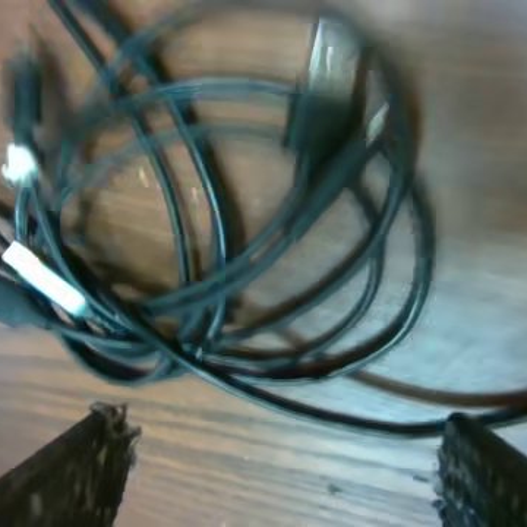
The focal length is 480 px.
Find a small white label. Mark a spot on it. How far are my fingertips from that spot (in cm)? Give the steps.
Where the fingertips would meet: pixel (290, 435), depth ≈ 9.5 cm
Small white label: pixel (21, 258), depth ≈ 18.6 cm
Forward = object depth - fingertip depth = 18.6 - 9.5 = 9.1 cm
Right of the fingertips ≈ -10.6 cm
Down from the fingertips ≈ -3.6 cm
Total distance = √(forward² + right² + down²) = √(9.1² + (-10.6)² + (-3.6)²) = 14.4 cm
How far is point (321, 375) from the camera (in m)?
0.164
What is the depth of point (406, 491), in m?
0.169
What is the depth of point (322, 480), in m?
0.182
